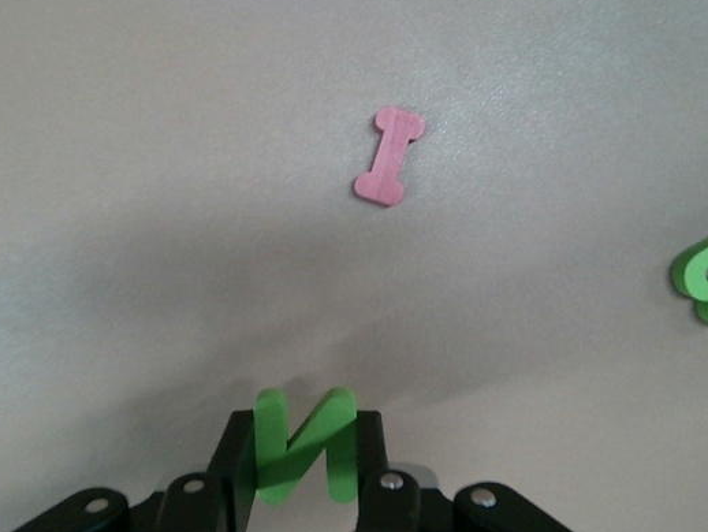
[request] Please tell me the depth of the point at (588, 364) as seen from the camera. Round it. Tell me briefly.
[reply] Looks like 8 inches.
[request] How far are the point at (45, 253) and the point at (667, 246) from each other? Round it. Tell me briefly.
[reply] About 9 inches apart.
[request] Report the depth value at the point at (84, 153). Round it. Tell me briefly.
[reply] Estimated at 7 inches.
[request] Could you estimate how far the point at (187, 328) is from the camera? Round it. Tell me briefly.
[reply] 7 inches from the camera.
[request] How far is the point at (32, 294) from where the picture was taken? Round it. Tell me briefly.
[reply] The depth is 7 inches.
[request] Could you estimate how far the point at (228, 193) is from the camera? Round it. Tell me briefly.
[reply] It's 7 inches away.
